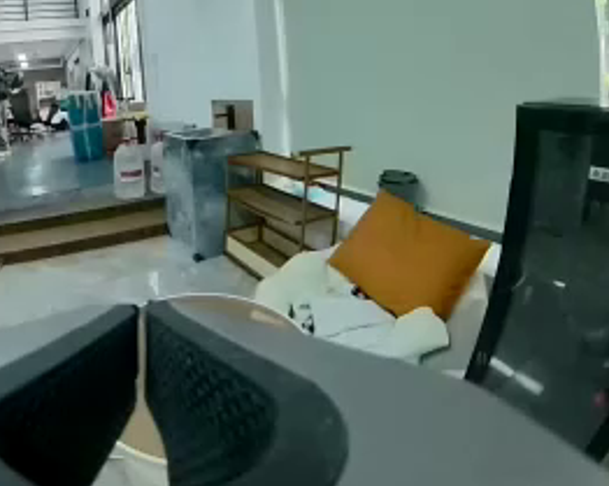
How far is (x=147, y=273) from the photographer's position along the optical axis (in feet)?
6.744

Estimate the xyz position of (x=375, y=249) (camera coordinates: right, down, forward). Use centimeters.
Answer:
(28.7, 3.1, 154.8)

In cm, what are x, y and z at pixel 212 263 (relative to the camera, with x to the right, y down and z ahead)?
(-56.3, 14.6, 223.4)

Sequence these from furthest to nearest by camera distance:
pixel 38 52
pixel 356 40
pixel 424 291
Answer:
pixel 38 52 > pixel 356 40 > pixel 424 291

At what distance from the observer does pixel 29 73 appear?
3.696 meters

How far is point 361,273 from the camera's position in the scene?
5.106 ft

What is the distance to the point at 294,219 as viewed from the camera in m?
1.775

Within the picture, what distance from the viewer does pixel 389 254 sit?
150.8 cm

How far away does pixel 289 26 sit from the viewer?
6.630 ft

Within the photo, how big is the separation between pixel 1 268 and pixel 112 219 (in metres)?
0.948

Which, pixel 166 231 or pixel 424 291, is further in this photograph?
pixel 166 231

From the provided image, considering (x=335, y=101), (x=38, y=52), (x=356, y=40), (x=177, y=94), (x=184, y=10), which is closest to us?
(x=356, y=40)

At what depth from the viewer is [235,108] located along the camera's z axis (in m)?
2.285

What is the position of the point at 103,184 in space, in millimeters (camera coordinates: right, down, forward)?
(-1817, -473, 2849)

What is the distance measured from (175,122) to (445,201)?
2.552 meters

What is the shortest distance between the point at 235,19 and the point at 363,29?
3.114 ft

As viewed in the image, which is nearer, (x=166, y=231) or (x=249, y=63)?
(x=249, y=63)

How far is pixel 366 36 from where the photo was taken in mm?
1701

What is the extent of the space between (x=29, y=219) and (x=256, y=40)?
6.989 feet

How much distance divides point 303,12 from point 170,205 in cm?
160.1

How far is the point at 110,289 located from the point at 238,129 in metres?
1.373

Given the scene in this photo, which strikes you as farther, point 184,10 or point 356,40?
point 184,10

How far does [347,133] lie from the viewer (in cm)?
204.3
